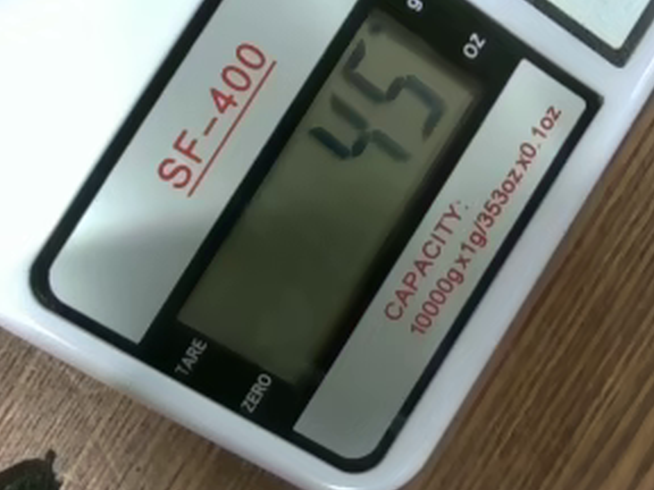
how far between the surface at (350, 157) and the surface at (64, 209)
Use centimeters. 3.9 centimeters.
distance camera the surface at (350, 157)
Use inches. 4.2 inches.
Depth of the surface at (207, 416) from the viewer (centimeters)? 10.7 centimeters.
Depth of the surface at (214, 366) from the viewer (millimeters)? 107 millimeters.
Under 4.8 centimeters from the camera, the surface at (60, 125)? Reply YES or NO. NO.
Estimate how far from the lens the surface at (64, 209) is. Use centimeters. 10.4 centimeters.
